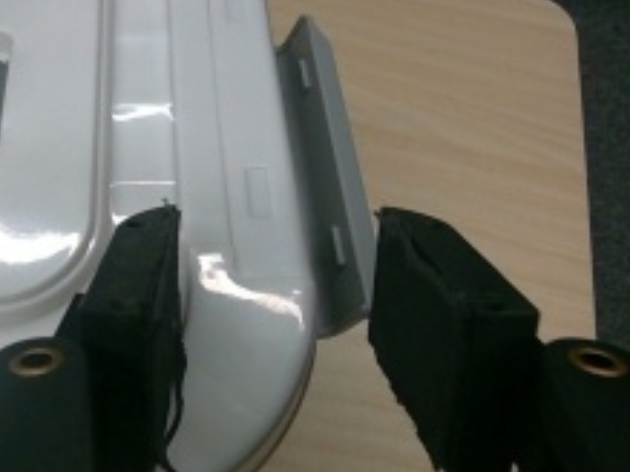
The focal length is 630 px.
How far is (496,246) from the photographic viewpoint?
0.936 ft

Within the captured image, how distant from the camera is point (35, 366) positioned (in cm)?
6.4

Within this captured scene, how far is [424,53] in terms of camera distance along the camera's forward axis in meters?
0.338

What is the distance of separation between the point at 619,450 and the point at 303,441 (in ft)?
0.597

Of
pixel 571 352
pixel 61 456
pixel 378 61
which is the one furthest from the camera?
pixel 378 61

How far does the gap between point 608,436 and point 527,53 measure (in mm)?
321

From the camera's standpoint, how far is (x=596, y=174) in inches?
46.74

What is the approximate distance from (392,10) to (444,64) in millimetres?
45

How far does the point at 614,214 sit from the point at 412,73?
0.943 m

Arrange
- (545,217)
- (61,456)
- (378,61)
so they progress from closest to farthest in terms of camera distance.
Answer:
(61,456)
(545,217)
(378,61)

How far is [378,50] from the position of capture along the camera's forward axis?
1.094 feet

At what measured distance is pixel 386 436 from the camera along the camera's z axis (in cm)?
23.7

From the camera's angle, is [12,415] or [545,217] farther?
[545,217]

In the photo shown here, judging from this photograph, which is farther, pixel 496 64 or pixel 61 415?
pixel 496 64

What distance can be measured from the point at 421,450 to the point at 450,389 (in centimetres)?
17.1

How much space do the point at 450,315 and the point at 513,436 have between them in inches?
0.65

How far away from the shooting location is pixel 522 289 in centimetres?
27.7

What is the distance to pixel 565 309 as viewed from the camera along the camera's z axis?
0.276m

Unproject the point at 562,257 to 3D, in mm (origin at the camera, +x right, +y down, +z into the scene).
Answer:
(105, 9, 289)

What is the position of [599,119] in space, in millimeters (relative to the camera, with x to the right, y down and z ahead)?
(525, -220, 1250)

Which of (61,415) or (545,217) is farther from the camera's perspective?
(545,217)

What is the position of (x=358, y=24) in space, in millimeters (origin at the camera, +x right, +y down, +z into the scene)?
(22, -114, 341)

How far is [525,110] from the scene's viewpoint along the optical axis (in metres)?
0.328
